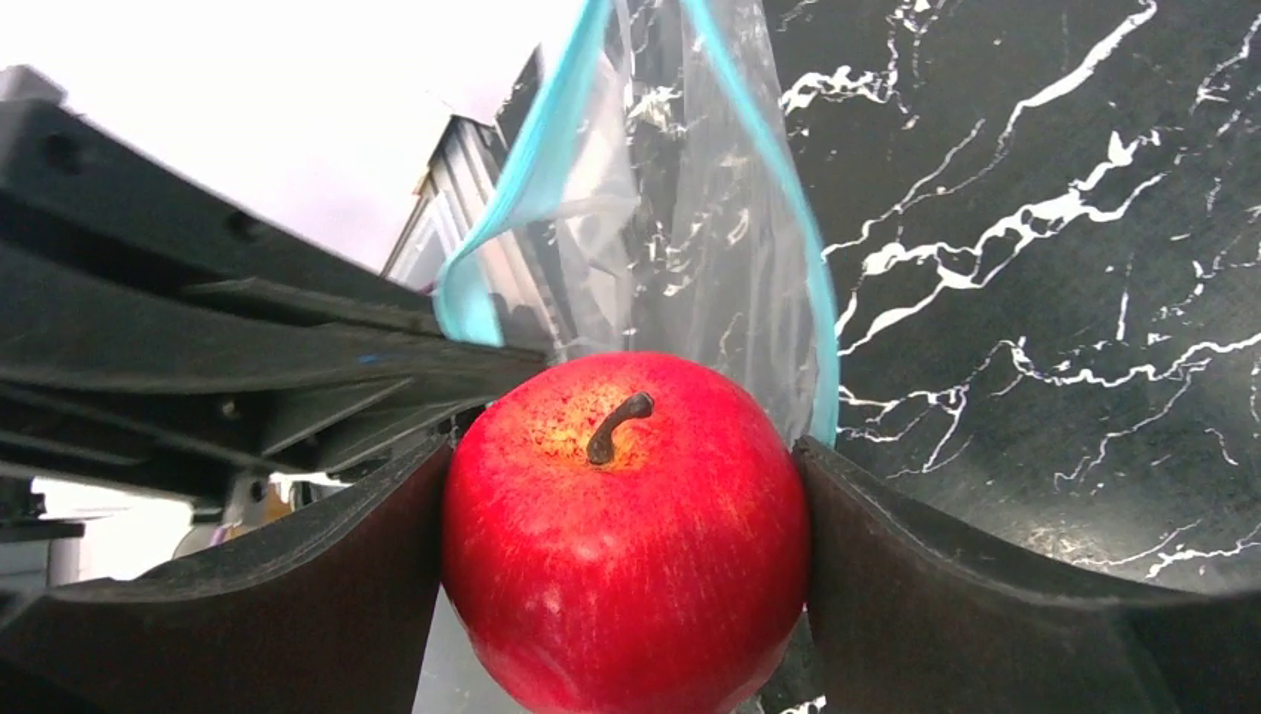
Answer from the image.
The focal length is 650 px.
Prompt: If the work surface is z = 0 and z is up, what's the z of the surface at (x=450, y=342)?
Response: approximately 8.3 inches

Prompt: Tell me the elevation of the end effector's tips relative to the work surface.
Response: approximately 7.4 inches

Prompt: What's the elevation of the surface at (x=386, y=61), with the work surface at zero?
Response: approximately 3.4 inches

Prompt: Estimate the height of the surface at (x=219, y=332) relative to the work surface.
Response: approximately 10.2 inches

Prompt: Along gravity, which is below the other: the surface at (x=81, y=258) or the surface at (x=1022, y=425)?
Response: the surface at (x=1022, y=425)

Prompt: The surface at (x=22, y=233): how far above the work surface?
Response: approximately 11.5 inches

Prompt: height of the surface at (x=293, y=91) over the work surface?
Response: approximately 5.7 inches

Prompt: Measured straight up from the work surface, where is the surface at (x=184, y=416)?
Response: approximately 10.3 inches

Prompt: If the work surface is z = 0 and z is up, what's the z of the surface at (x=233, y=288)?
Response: approximately 10.1 inches

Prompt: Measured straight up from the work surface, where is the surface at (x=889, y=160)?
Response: approximately 0.0 inches

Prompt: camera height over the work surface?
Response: approximately 11.4 inches

